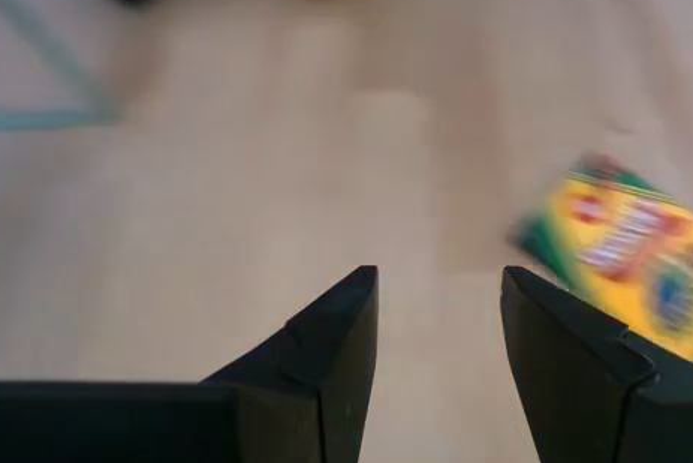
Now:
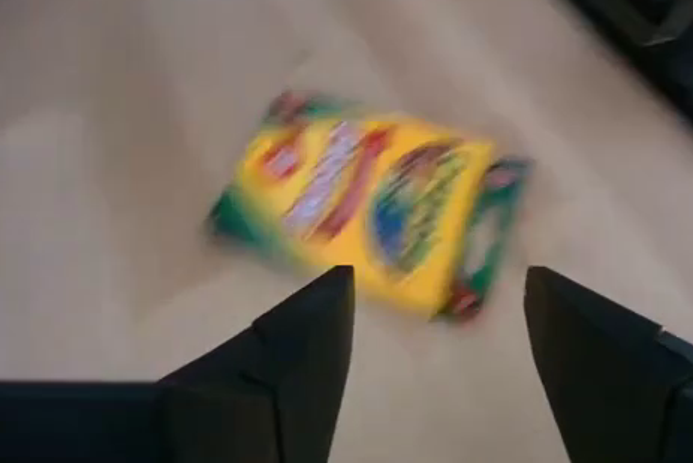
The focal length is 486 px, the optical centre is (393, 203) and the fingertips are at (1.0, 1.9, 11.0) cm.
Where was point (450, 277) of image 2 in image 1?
out of view
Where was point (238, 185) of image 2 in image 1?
[546, 213]
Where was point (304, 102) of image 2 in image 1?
[616, 170]
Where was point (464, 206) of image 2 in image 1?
out of view
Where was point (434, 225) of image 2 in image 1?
out of view
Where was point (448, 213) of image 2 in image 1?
out of view
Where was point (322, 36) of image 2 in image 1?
[633, 117]
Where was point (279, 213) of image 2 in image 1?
[576, 246]
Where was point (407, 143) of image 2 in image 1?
out of view
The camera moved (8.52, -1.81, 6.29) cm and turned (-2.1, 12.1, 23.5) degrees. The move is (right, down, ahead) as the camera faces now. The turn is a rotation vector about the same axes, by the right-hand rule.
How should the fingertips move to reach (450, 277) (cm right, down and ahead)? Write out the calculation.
In image 1: out of view, so can't triangulate
Estimated depth ≈ 17.3 cm
Right of the camera = (x - centre x) · depth / focal length = (450 - 393) · 17.3 / 486 = 2.0 cm
Down from the camera = (y - centre y) · depth / focal length = (277 - 203) · 17.3 / 486 = 2.6 cm
From the fingertips = (right, down, depth) - fingertips = (2.0, 2.6, 17.3) - (1.0, 1.9, 11.0) = (1.0, 0.7, 6.3) cm
If I closed now, would that point be between the fingertips? no
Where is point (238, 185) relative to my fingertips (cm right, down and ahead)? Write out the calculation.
In image 1: (546, 213)
Lens distortion: small
Corrected for the turn = (546, 213) rotated by (2.1, -12.1, -23.5) degrees = (430, 156)
Shift in x = 430 - 238 = 192 px
Pixels from centre = 430 - 393 = 37 px
Depth = (focal length · move right - pixels from centre · move ahead) / shift = (486 · 8.52 - 37 · 6.29) / 192 = (4140.72 - 232.73) / 192 = 3907.99 / 192 = 20.4 cm
Right of the camera = (x - centre x) · depth / focal length = (238 - 393) · 20.4 / 486 = -6.5 cm
Down from the camera = (y - centre y) · depth / focal length = (185 - 203) · 20.4 / 486 = -0.8 cm
From the fingertips = (right, down, depth) - fingertips = (-6.5, -0.8, 20.4) - (1.0, 1.9, 11.0) = (-7.5, -2.7, 9.4) cm
If I closed now, would that point be between the fingertips? no
